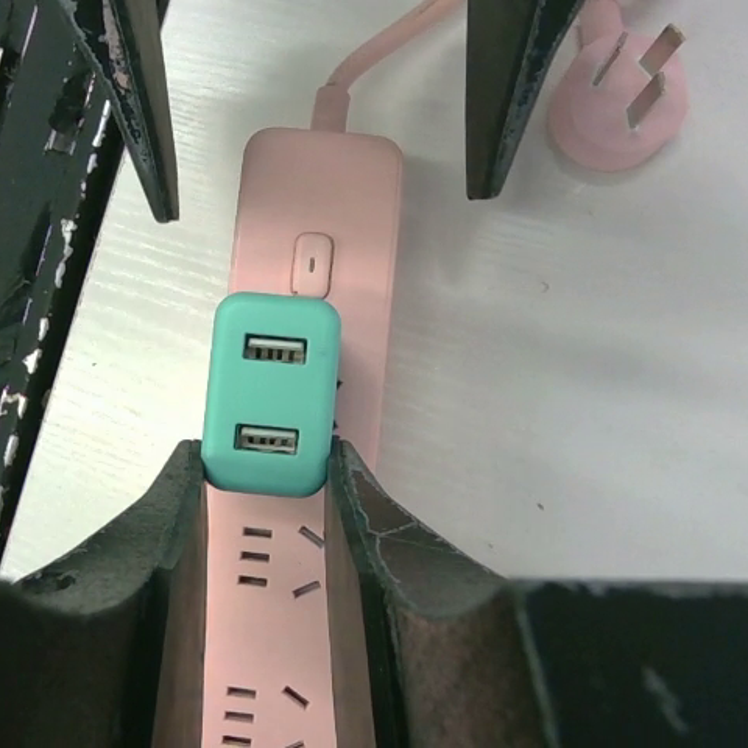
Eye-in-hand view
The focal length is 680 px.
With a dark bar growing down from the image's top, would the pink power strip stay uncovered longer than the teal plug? no
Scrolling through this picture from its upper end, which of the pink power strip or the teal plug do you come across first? the pink power strip
